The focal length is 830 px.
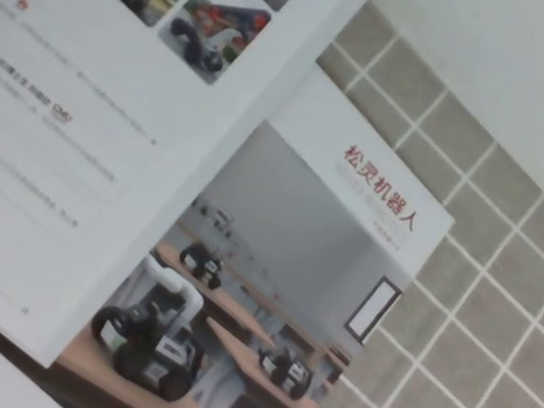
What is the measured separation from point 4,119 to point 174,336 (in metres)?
0.14

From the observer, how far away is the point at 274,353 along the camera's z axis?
0.47 meters

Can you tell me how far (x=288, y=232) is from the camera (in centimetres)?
48.7

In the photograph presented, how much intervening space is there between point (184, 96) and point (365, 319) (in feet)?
0.56

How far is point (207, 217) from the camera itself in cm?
46.9

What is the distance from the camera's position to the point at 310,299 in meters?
0.48

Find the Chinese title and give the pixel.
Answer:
(380, 186)

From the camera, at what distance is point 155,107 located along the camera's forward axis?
18.13 inches

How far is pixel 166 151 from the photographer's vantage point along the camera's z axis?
1.511ft

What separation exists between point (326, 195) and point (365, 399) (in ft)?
0.41

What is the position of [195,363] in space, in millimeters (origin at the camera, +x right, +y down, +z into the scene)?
(-41, 86, 449)

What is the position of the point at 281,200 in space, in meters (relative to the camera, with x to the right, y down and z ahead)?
(0.006, -0.002, 0.490)

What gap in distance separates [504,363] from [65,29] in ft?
1.09

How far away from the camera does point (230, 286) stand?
1.528 ft

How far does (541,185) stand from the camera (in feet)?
1.85
